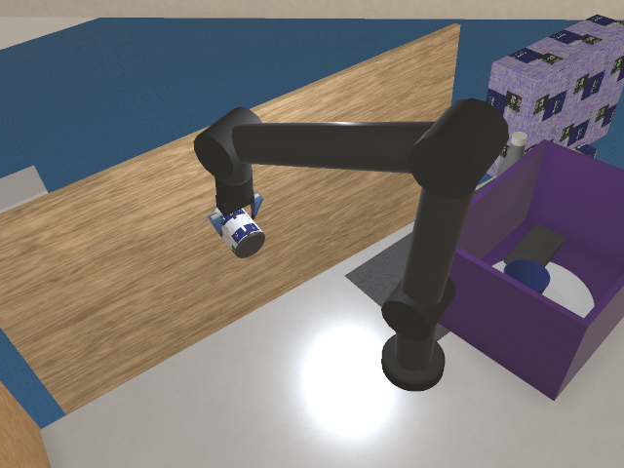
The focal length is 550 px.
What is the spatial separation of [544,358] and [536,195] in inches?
17.92

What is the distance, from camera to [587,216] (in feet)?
4.03

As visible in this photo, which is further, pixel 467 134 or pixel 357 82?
pixel 357 82

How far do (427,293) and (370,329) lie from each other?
30.2 cm

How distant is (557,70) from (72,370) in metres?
2.20

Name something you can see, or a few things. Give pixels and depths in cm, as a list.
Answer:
- phone (537, 246): 124.7 cm
- can (241, 233): 111.0 cm

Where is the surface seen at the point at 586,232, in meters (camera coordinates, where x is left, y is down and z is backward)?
(-0.603, -0.003, -1.252)

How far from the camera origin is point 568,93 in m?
2.54

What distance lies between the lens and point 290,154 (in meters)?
0.85

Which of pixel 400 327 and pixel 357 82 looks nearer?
pixel 400 327

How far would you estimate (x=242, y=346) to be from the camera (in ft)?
3.75

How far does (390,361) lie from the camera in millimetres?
1056

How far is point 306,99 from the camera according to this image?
1417 millimetres

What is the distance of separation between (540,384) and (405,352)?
0.25 metres

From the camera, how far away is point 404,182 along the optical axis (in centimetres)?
186.1

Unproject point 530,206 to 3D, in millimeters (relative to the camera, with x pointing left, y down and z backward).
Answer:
(-511, -65, -1324)

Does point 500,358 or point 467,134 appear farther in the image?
point 500,358

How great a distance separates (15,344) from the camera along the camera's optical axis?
1309 mm
